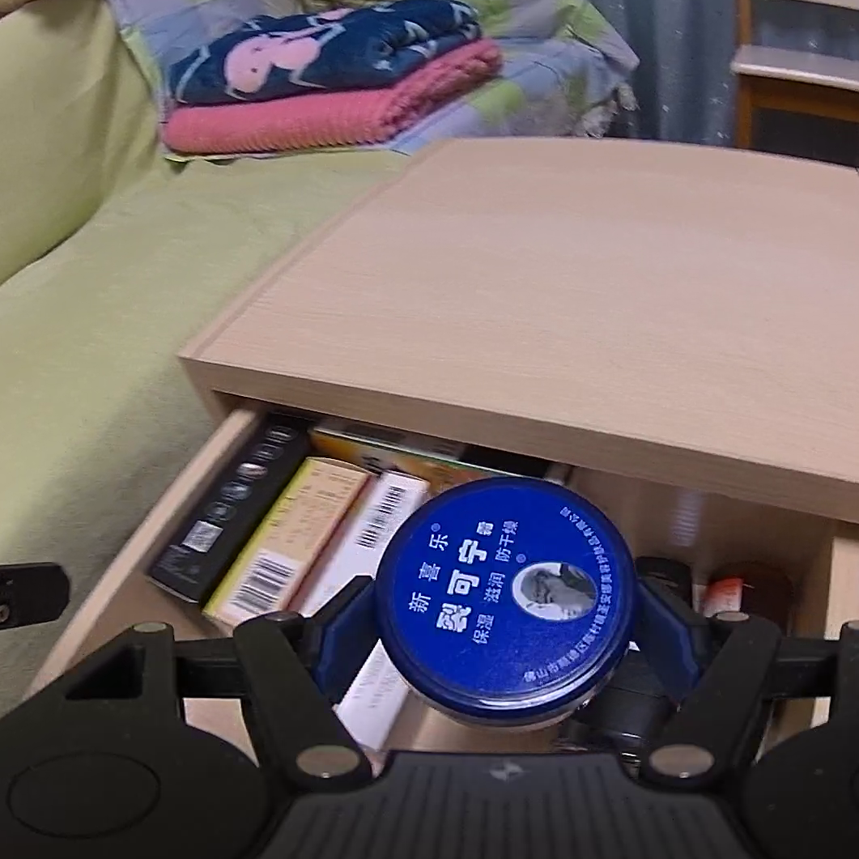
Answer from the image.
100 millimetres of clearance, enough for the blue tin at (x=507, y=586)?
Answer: Yes
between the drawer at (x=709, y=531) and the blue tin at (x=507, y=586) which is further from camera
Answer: drawer
